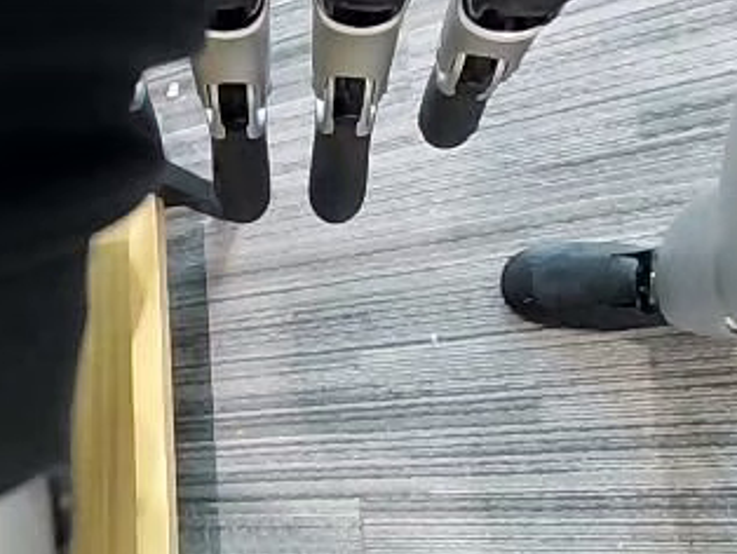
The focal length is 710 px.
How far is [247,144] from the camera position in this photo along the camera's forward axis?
149 millimetres

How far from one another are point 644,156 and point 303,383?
0.33m

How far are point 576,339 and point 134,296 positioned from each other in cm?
35.2

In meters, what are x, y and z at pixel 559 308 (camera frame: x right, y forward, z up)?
(0.140, 0.546, -0.022)

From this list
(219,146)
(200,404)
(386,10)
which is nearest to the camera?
(386,10)

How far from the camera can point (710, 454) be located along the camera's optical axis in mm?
526

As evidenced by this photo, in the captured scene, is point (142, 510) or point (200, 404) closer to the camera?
point (142, 510)

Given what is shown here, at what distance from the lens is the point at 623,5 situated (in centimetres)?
56.9

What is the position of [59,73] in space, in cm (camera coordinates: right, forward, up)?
(-2.1, 4.6, 1.4)

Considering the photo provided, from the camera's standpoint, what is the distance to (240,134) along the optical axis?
0.15 meters

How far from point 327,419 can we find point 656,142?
1.123ft

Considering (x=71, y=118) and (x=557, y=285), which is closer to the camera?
(x=71, y=118)

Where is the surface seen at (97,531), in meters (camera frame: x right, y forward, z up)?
(-0.216, 0.556, -0.202)

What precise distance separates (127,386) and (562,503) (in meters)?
0.35

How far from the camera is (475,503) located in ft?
1.87

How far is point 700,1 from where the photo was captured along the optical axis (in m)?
0.55

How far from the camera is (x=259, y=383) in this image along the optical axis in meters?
0.64

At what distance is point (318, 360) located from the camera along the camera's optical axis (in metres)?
0.63

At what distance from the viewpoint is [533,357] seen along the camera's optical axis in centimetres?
56.7

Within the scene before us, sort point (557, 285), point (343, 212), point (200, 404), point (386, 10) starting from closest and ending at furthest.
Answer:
1. point (386, 10)
2. point (343, 212)
3. point (557, 285)
4. point (200, 404)

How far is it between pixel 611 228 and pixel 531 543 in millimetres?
244

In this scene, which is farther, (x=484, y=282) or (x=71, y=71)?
(x=484, y=282)

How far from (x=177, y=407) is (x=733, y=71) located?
0.54 metres
